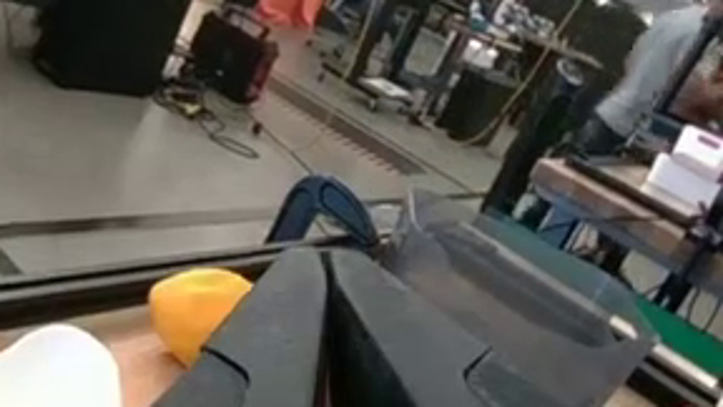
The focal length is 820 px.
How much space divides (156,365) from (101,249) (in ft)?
6.730

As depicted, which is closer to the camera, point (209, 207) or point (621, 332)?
point (621, 332)

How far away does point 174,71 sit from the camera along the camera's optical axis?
4270mm

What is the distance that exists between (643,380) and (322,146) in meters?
3.812

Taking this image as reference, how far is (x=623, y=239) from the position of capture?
1.761 m

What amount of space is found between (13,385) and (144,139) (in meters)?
3.227

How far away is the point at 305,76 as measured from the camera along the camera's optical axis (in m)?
5.298

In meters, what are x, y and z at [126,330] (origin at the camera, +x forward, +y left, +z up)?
(0.451, 0.133, -0.071)

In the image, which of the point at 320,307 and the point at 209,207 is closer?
the point at 320,307

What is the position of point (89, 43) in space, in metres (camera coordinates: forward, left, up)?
(3.516, 1.232, 0.719)

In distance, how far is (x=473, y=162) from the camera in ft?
17.978

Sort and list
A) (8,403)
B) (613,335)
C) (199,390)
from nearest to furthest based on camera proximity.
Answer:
1. (199,390)
2. (8,403)
3. (613,335)

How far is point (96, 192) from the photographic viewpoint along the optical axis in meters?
2.715

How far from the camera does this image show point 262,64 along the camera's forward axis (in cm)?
445.0

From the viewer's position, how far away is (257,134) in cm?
418.3

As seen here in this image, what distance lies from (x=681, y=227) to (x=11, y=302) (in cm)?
160.1

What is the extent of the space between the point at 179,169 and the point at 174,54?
1327 millimetres

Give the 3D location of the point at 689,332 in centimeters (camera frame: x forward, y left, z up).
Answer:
(162.4, -60.2, -23.7)

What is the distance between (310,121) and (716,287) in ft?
11.131

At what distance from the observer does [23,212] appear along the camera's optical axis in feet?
7.700

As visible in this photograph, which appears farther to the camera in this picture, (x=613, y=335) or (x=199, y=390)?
(x=613, y=335)

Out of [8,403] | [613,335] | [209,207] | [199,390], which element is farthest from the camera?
[209,207]

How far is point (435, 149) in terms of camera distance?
5.355 m
